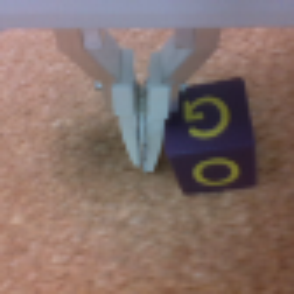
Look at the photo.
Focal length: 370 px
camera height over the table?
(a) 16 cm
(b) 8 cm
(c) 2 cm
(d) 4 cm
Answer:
a
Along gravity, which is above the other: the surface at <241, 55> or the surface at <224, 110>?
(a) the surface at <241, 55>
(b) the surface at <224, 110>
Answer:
b
